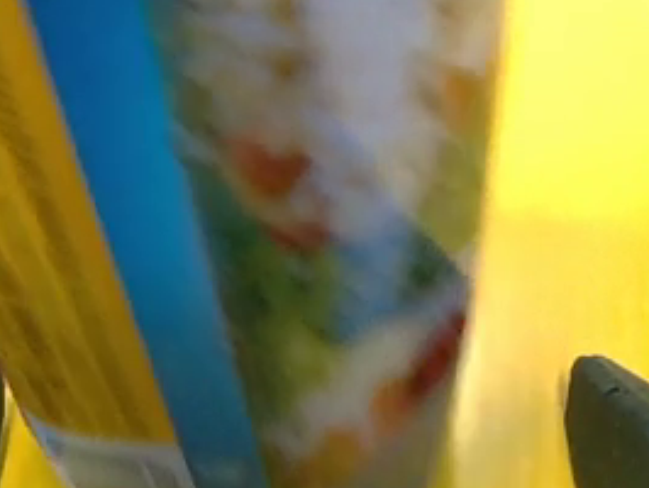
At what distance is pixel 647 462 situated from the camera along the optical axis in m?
0.114

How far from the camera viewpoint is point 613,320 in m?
0.160

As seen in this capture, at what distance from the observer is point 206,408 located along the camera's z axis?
3.68 inches

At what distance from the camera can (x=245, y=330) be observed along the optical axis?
85 mm

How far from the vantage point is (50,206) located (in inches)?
2.80

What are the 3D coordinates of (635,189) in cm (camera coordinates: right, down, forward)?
(5.9, -1.0, 17.9)

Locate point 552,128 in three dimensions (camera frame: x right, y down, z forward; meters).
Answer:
(0.045, -0.023, 0.189)

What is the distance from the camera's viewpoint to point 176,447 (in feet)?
0.325

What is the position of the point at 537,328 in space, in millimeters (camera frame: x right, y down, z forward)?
(36, 14, 160)

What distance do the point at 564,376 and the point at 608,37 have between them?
8.7 centimetres

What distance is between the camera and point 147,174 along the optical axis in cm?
6.9

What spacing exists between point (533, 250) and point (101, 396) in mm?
99

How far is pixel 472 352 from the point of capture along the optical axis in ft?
0.518

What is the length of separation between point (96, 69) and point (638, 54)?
0.165 meters

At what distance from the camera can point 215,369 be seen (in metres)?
0.088
